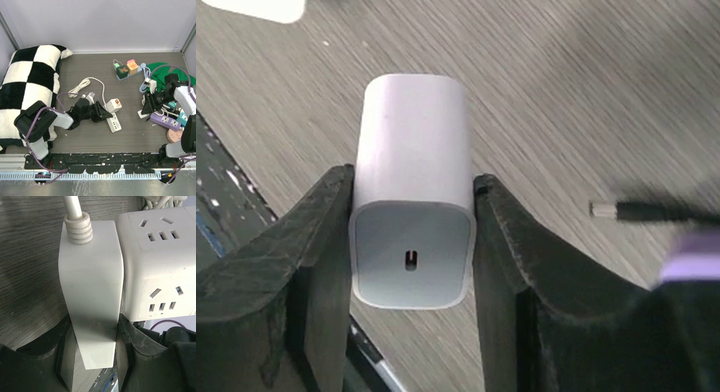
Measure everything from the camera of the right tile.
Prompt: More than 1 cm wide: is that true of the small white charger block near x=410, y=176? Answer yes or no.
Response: Yes.

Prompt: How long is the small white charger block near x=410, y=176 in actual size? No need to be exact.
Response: Roughly 6 cm.

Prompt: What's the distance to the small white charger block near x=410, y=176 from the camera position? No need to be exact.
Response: Roughly 13 cm.

